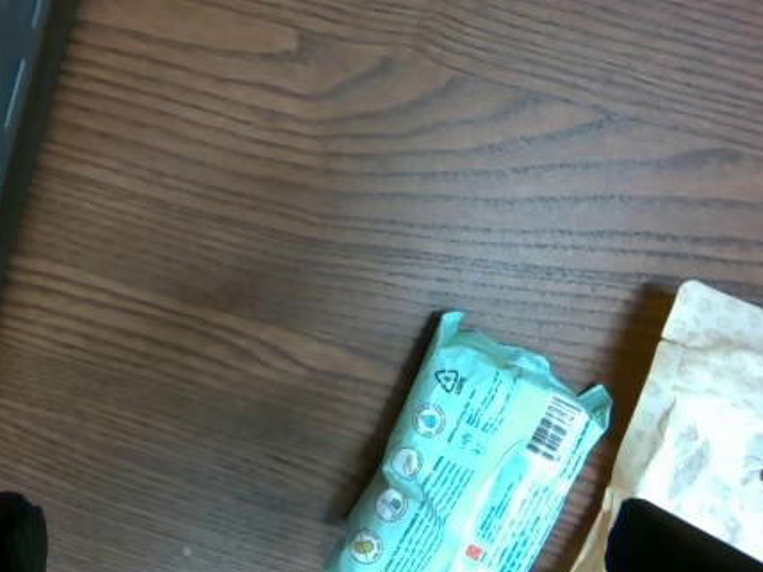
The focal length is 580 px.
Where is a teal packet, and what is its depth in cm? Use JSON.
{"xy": [498, 430], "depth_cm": 22.6}
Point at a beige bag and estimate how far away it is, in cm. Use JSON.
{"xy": [754, 442], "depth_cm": 19.7}
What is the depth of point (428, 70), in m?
0.24
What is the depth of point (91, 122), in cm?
25.0
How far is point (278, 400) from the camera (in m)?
0.26
